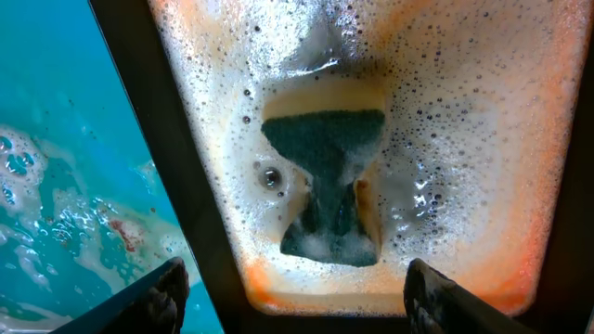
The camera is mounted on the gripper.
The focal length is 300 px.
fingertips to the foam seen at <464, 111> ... 10cm
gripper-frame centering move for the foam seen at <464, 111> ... right: 7cm, up: 4cm
